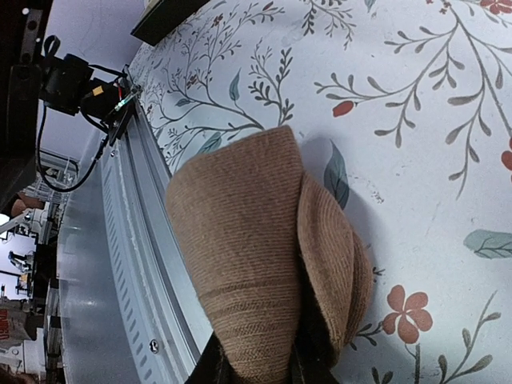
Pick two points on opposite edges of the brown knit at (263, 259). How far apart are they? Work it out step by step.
True size ≈ 5.2 cm
Opposite edges: (195, 288), (349, 224)
Size in pixels = √((349 - 195)² + (288 - 224)²) = 167 px
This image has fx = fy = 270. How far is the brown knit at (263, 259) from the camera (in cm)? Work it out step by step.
Depth = focal length × true size / size in pixels = 270 × 5.2 / 167 = 8.4 cm
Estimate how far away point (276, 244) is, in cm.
7.7
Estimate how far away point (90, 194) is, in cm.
41.2
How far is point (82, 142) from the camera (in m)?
0.600
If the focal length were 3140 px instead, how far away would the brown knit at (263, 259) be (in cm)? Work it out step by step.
Depth = focal length × true size / size in pixels = 3140 × 5.2 / 167 = 97.8 cm
